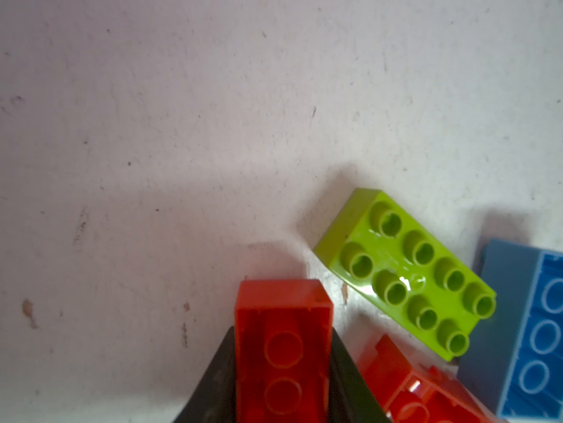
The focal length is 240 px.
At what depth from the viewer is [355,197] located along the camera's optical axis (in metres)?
0.09

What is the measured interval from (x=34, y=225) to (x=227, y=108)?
0.08 metres

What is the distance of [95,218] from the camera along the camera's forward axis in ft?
0.29

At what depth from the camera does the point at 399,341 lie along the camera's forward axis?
0.366 feet

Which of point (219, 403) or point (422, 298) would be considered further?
point (422, 298)

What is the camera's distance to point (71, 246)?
0.09 meters

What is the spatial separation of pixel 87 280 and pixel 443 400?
0.15 metres

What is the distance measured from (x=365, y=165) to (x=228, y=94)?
6.0cm

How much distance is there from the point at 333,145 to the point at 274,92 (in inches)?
1.18

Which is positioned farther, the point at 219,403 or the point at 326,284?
the point at 326,284

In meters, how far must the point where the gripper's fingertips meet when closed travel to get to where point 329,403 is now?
0.03

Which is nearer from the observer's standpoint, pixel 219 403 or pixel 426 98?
pixel 219 403

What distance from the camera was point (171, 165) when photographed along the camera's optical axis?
88 millimetres

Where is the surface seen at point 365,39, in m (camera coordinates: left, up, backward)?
(-0.033, 0.063, -0.092)

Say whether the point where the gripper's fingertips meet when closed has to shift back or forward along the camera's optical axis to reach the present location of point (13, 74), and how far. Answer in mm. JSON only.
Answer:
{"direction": "back", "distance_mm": 17}

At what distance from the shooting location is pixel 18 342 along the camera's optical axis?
0.09 m

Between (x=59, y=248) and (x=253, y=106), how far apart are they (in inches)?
3.42

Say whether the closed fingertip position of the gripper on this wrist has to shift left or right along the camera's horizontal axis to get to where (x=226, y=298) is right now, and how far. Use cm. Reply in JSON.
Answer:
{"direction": "left", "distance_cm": 2.1}

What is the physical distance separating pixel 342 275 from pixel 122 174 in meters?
0.09

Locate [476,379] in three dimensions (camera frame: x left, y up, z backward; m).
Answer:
(-0.083, -0.067, -0.103)

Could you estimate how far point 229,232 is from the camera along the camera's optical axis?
95 mm

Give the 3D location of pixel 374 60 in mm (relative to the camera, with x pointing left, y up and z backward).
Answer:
(-37, 56, -93)

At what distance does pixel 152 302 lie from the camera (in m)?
0.09

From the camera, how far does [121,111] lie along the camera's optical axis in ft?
0.28

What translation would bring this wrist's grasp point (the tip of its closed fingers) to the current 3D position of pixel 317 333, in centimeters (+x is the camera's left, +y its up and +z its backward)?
(-1.3, 1.1, 1.4)
